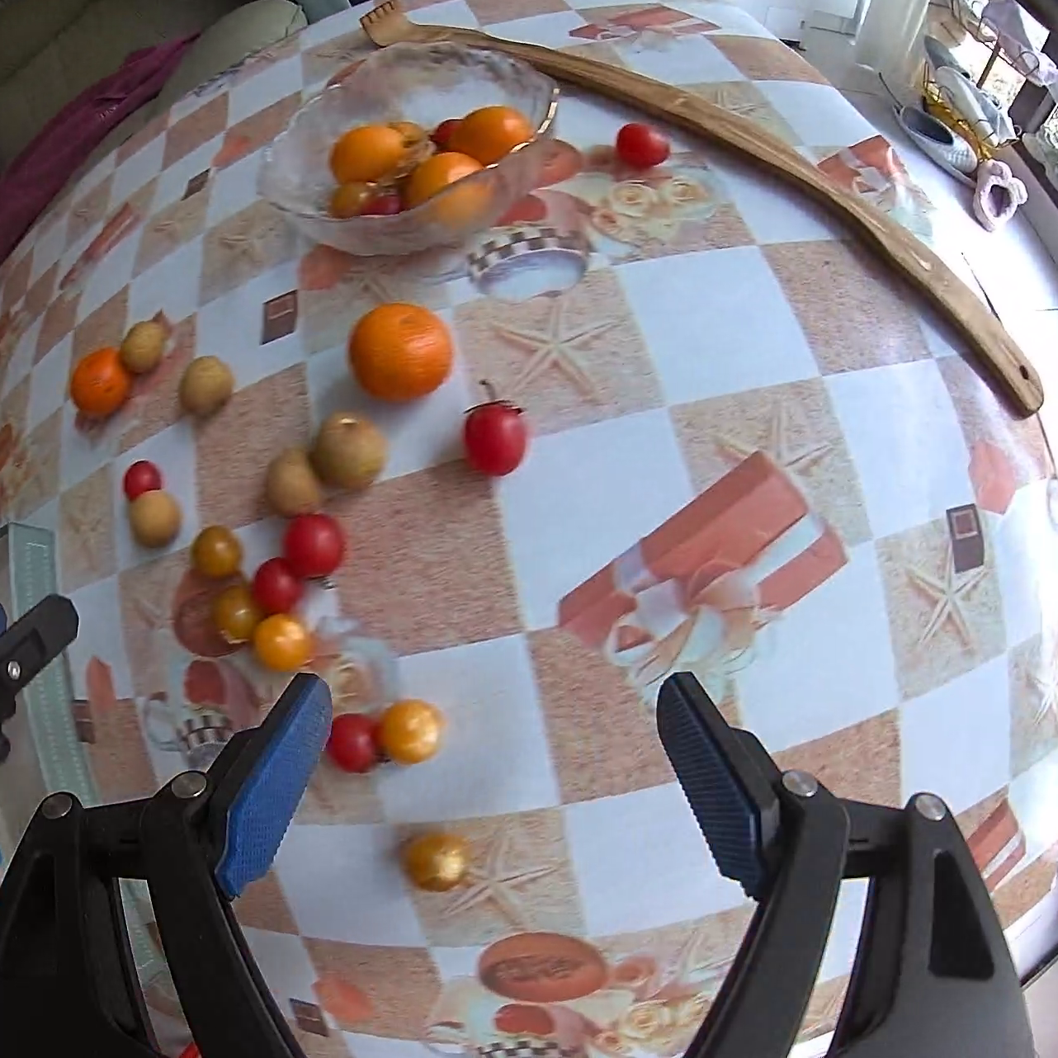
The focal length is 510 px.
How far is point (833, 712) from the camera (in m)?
0.143
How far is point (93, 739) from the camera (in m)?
0.206
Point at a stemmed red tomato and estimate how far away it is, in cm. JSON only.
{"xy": [496, 437], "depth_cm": 15.7}
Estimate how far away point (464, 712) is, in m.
0.168
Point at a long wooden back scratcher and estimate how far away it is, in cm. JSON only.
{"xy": [793, 167], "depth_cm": 14.9}
